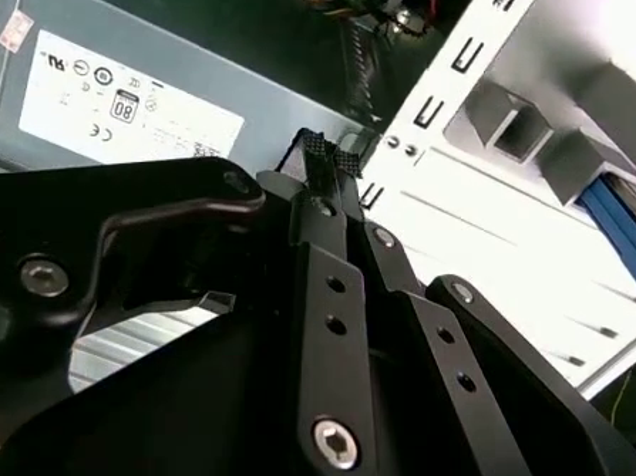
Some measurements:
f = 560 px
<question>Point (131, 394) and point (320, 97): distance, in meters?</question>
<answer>Roughly 0.159 m.</answer>
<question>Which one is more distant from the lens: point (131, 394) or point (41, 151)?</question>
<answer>Point (41, 151) is further away.</answer>
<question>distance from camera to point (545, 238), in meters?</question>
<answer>Somewhere near 0.432 m.</answer>
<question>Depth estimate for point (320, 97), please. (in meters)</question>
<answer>About 0.208 m.</answer>
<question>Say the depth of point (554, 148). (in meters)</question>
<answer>0.381 m, roughly.</answer>
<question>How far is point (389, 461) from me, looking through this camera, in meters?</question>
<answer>The depth is 0.076 m.</answer>
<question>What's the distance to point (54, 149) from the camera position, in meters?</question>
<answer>It's about 0.213 m away.</answer>
